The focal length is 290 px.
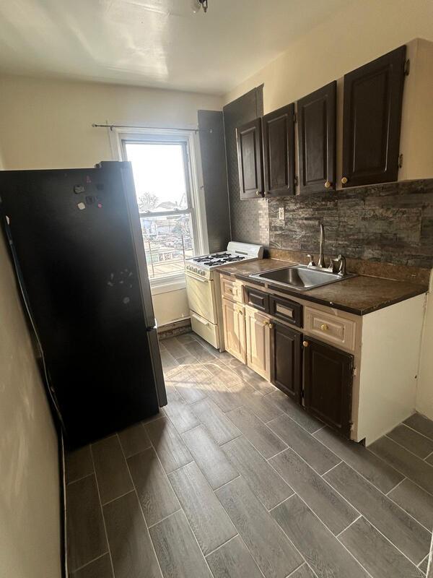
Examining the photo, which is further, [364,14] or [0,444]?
[364,14]

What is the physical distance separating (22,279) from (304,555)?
203cm

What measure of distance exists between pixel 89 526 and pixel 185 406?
0.98 m

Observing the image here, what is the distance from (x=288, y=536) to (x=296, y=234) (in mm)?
2211

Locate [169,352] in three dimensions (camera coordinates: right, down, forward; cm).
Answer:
(-53, 70, 326)

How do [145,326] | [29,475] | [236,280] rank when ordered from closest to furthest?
1. [29,475]
2. [145,326]
3. [236,280]

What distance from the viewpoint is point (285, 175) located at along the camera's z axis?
226cm

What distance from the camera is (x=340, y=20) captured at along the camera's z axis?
78.2 inches

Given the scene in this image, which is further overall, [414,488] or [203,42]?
[203,42]

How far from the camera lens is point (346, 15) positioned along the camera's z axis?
1.95m

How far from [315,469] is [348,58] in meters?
2.67

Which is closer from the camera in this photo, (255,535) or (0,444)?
(0,444)

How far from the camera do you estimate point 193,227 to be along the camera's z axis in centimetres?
362

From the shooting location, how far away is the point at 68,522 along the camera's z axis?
152 centimetres

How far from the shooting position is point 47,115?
2.63 meters

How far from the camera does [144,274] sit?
2070 millimetres

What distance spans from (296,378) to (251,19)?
2.49 meters

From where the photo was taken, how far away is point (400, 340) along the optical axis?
70.9 inches

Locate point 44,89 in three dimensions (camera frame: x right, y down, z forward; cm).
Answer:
(-152, -176, 259)

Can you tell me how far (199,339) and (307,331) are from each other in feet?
5.91

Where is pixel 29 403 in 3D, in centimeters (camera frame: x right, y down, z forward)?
(-89, 54, 139)

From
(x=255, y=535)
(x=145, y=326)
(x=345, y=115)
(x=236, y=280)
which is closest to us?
(x=255, y=535)

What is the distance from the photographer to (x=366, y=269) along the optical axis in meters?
2.15
